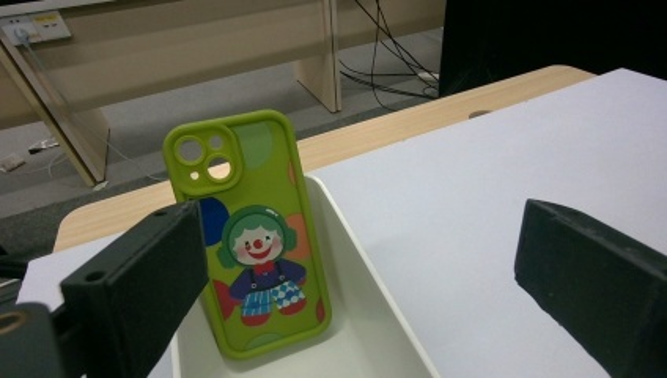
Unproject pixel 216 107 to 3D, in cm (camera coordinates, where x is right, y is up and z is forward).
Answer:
(-69.3, 48.4, 202.0)

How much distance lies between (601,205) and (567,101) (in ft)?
0.690

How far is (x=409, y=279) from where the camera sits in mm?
266

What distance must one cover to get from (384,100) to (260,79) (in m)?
0.906

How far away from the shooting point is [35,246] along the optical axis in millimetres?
1253

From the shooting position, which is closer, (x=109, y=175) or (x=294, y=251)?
(x=294, y=251)

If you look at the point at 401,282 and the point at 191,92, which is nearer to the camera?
the point at 401,282

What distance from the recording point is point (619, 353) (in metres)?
0.066

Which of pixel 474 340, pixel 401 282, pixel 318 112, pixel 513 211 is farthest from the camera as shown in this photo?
pixel 318 112

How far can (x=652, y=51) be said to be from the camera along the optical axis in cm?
93.1

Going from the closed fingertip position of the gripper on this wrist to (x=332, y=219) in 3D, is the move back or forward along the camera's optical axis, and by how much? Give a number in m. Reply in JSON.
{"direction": "forward", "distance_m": 0.095}

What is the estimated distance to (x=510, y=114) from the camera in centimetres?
44.4

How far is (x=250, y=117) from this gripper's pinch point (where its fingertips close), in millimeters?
114

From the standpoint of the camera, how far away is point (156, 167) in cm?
158.7

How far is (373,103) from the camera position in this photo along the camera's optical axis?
6.157ft

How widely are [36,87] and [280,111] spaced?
1.035 meters

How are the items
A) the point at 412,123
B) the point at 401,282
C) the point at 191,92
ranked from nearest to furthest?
the point at 401,282 < the point at 412,123 < the point at 191,92

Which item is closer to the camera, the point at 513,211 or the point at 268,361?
the point at 268,361

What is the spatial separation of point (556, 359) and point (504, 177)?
0.185m

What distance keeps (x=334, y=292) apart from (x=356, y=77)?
204.9cm

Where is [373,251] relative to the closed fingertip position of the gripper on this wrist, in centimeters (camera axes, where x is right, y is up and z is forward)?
(2.4, -4.4, 17.5)

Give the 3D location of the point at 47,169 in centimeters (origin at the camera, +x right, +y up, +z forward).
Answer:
(-137.0, 9.8, 162.8)

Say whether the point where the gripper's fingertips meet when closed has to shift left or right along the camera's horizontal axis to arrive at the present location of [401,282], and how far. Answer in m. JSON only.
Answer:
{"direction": "right", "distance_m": 0.043}

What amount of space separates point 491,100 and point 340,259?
1.387 feet

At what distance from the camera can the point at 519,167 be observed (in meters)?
0.360

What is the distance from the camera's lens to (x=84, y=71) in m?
1.265

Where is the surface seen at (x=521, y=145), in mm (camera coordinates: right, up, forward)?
(215, 50, 389)
